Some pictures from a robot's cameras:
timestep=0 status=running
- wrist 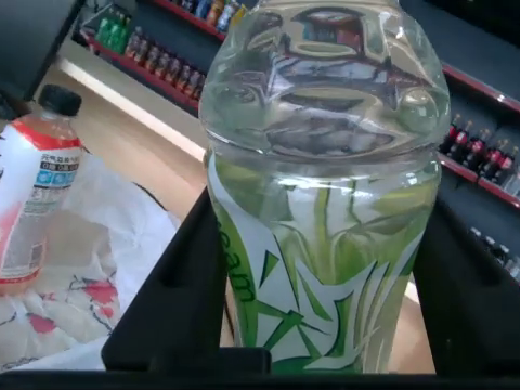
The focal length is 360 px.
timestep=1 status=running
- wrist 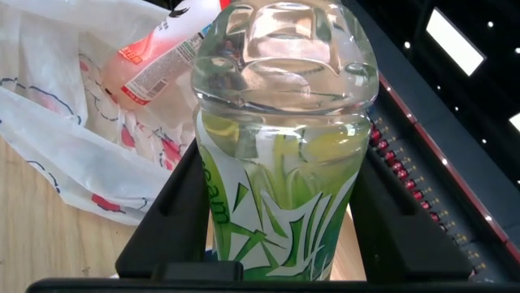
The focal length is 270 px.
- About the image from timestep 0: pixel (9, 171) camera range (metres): 0.319
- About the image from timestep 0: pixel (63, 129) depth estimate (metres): 0.331
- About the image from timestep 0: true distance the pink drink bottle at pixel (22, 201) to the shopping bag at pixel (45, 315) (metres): 0.126
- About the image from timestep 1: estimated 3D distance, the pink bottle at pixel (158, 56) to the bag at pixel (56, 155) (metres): 0.153
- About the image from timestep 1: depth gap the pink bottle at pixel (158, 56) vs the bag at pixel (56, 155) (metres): 0.107
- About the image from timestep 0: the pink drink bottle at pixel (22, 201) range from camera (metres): 0.331
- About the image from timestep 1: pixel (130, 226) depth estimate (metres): 0.235
